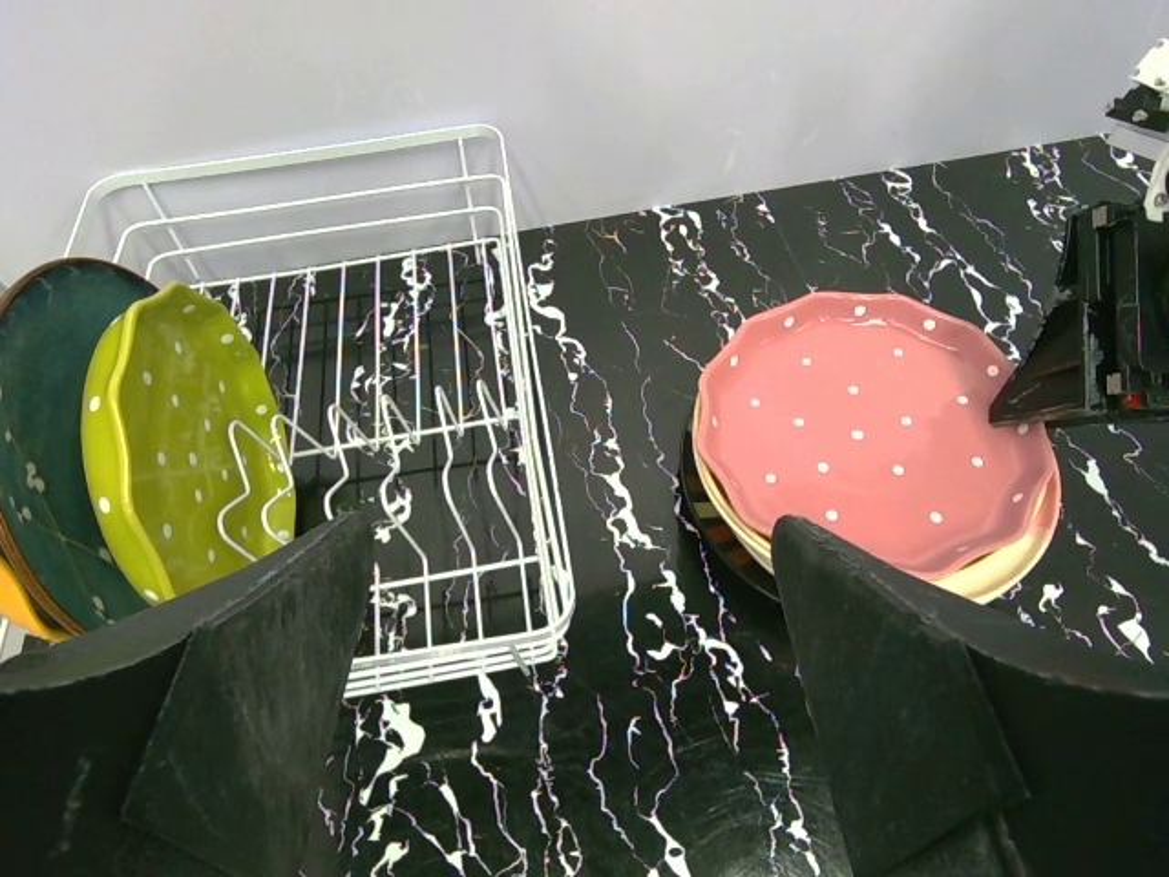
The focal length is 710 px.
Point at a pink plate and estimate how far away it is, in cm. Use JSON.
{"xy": [846, 401], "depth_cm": 43.4}
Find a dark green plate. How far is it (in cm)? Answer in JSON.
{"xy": [59, 309], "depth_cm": 34.2}
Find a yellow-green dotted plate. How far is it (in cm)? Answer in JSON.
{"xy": [176, 373], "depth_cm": 38.5}
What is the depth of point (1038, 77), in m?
0.620
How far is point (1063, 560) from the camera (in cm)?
45.1
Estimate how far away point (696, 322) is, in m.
0.574
